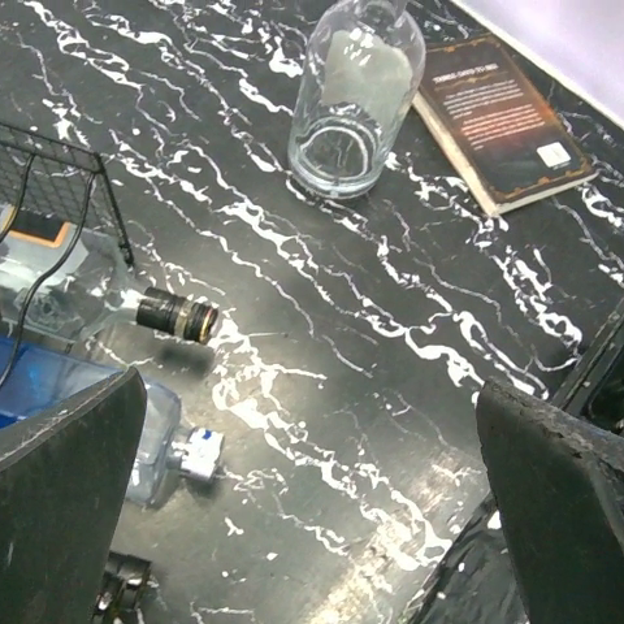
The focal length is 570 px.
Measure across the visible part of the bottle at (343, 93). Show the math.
Physical size ≈ 8.8 cm
Edges: (301, 86), (408, 106)
Apparent size = √((408 − 301)² + (106 − 86)²) = 109 px
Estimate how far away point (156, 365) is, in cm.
44.4
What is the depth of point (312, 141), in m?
0.49
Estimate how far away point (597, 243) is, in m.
0.56
